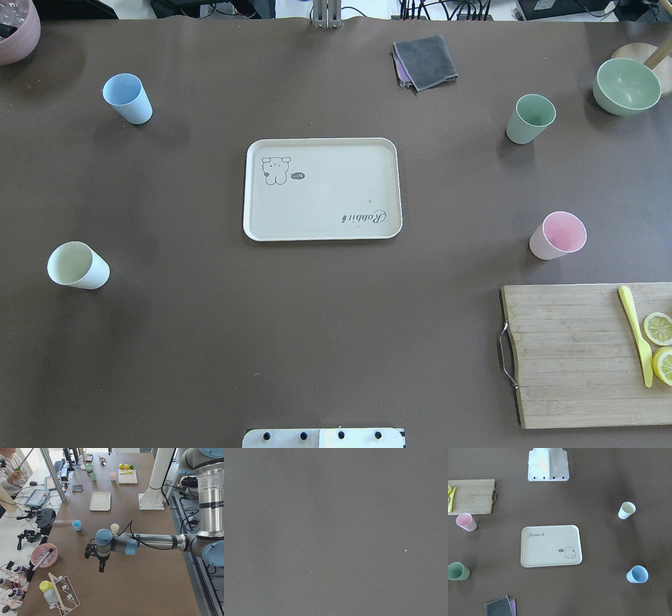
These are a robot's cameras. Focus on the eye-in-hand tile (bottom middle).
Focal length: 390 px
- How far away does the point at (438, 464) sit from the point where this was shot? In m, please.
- ~0.356 m
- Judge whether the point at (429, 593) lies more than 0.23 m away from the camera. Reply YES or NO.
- YES
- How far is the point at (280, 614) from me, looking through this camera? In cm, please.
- ~36.6 cm
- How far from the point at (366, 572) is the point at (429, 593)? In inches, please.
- ~2.4 in
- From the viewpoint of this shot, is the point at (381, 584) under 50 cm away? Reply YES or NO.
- YES
